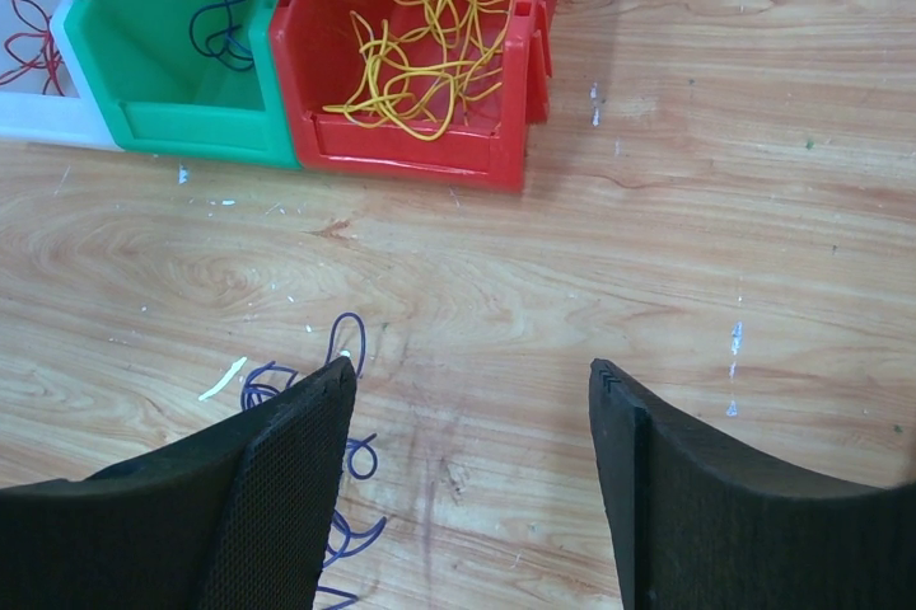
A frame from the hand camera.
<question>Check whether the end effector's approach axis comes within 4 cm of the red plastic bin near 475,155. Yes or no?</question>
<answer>Yes.</answer>
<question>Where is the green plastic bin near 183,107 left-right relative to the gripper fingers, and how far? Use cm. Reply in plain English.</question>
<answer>For the fingers to line up with the green plastic bin near 183,107, the hand should shift 16.1 cm left.</answer>
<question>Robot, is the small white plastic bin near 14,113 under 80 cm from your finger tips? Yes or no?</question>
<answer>Yes.</answer>
